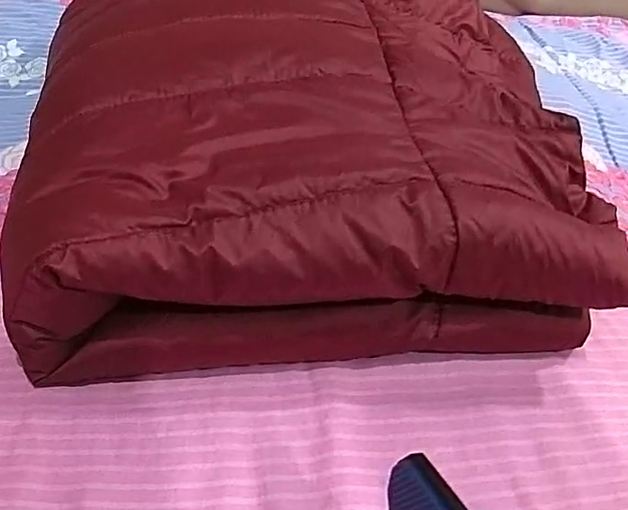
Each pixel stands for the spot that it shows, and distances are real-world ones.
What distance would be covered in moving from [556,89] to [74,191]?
416mm

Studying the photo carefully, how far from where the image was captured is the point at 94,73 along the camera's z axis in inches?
8.26

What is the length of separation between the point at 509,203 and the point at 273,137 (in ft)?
0.275

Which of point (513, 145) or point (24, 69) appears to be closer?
point (513, 145)

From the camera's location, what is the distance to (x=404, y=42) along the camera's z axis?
25.6cm

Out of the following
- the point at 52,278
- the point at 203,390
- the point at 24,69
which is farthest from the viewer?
the point at 24,69

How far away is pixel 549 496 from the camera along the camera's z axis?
0.532 ft

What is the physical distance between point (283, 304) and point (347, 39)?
0.445ft

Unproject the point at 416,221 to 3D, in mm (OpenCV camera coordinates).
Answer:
(33, -11, 173)

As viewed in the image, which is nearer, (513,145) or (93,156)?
(93,156)

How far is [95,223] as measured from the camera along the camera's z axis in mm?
156

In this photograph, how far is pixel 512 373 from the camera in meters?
0.205

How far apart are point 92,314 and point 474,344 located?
138 millimetres

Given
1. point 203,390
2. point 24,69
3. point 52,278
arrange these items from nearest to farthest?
1. point 52,278
2. point 203,390
3. point 24,69

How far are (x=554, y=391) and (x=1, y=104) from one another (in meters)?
0.400

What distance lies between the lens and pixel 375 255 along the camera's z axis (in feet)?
0.553

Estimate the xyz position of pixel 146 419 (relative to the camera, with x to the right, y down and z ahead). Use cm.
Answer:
(-5.3, 5.4, 16.9)

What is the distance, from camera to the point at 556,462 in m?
0.173

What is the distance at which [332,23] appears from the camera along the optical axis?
0.824 feet

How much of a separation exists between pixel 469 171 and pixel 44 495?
0.574 feet

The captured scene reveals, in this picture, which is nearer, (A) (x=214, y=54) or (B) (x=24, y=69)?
(A) (x=214, y=54)

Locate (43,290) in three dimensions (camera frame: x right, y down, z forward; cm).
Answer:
(-8.1, 1.0, 15.3)

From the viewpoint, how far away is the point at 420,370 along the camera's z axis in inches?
7.93
